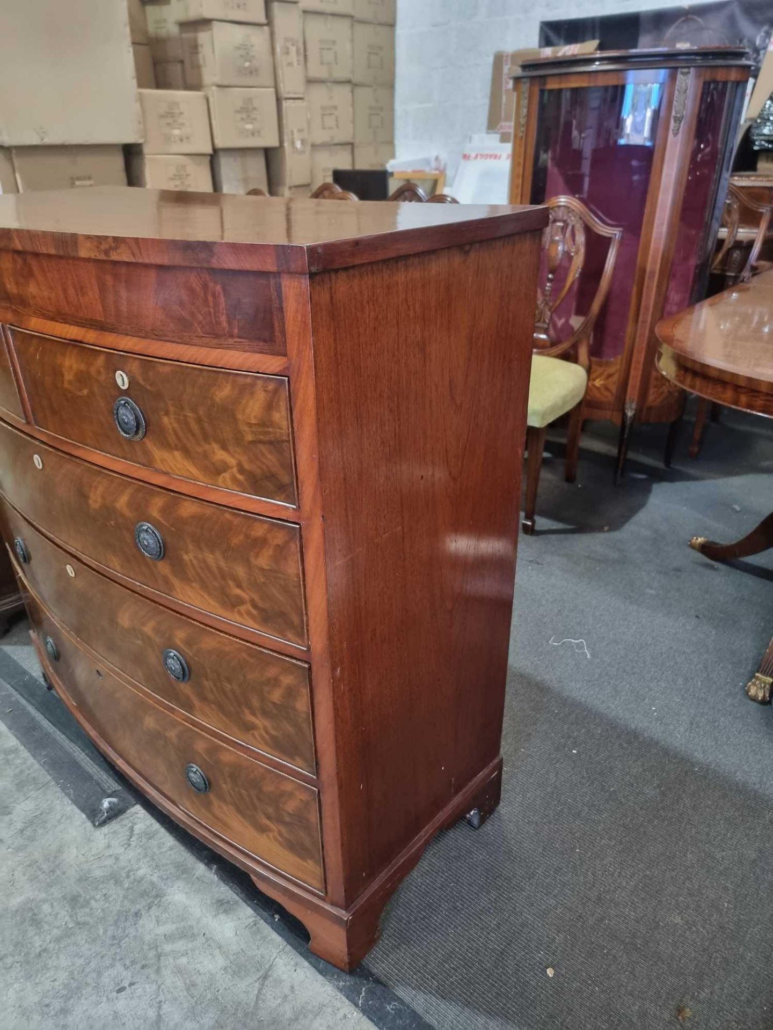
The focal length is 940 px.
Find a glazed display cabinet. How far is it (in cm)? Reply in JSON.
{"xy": [640, 189], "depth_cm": 312.0}
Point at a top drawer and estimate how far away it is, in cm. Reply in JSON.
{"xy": [163, 413], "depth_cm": 146.6}
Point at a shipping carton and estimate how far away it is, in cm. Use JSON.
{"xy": [67, 167], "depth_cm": 348.2}
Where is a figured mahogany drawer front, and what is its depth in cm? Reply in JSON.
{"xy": [175, 652], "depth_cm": 165.4}
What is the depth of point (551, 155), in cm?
327.9
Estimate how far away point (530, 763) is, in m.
2.164
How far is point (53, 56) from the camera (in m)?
3.237
